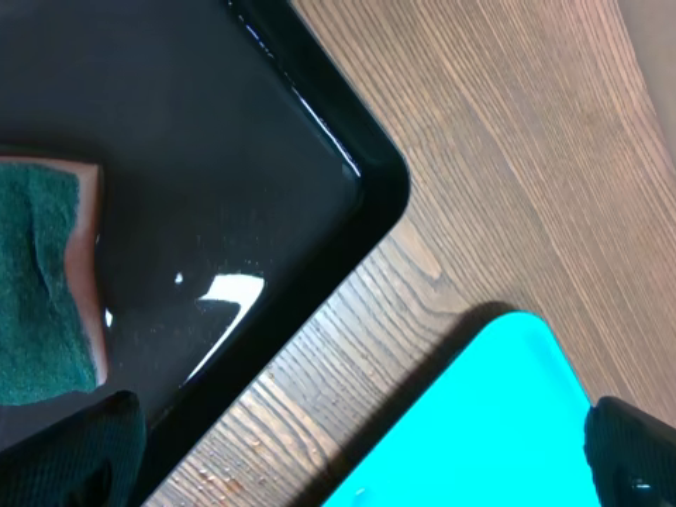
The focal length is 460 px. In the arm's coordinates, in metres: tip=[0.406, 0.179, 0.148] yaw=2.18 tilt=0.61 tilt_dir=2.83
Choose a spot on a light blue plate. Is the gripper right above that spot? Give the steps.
Light blue plate: at (482, 448)
Going straight down, the gripper lands at: (214, 293)
Gap right in the image ≈ 0.187 m
Gap up in the image ≈ -0.130 m
Image right, in the arm's axes = (cos(yaw), sin(yaw)) = (cos(2.18), sin(2.18)) = (-0.572, 0.820)
Image up, in the arm's axes = (-sin(yaw), cos(yaw)) = (-0.820, -0.572)
Move = gap right × image right + gap up × image up = 0.187 × (-0.572, 0.820) + (-0.130) × (-0.820, -0.572) = (0.000, 0.228) m
Goal = tip + move = (0.406, 0.179) + (0.000, 0.228) = (0.406, 0.407) m
Length of the move = √(0.000² + 0.228²) = 0.228 m
Lined up (within 0.02 m)? 0.228 ≥ 0.02, so no
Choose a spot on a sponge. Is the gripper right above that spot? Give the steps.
Sponge: at (16, 204)
Going straight down, the gripper lands at: (214, 293)
Gap right in the image ≈ -0.074 m
Gap up in the image ≈ 0.043 m
Image right, in the arm's axes = (cos(yaw), sin(yaw)) = (cos(2.18), sin(2.18)) = (-0.572, 0.820)
Image up, in the arm's axes = (-sin(yaw), cos(yaw)) = (-0.820, -0.572)
Move = gap right × image right + gap up × image up = -0.074 × (-0.572, 0.820) + 0.043 × (-0.820, -0.572) = (0.007, -0.085) m
Goal = tip + move = (0.406, 0.179) + (0.007, -0.085) = (0.413, 0.094) m
Length of the move = √(0.007² + (-0.085)²) = 0.085 m
Lined up (within 0.02 m)? 0.085 ≥ 0.02, so no
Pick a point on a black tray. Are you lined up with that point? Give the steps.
Black tray: at (188, 92)
Going straight down, the gripper lands at: (214, 293)
Gap right in the image ≈ -0.011 m
Gap up in the image ≈ 0.096 m
Image right, in the arm's axes = (cos(yaw), sin(yaw)) = (cos(2.18), sin(2.18)) = (-0.572, 0.820)
Image up, in the arm's axes = (-sin(yaw), cos(yaw)) = (-0.820, -0.572)
Move = gap right × image right + gap up × image up = -0.011 × (-0.572, 0.820) + 0.096 × (-0.820, -0.572) = (-0.072, -0.064) m
Goal = tip + move = (0.406, 0.179) + (-0.072, -0.064) = (0.334, 0.115) m
Length of the move = √((-0.072)² + (-0.064)²) = 0.096 m
Lined up (within 0.02 m)? 0.096 ≥ 0.02, so no
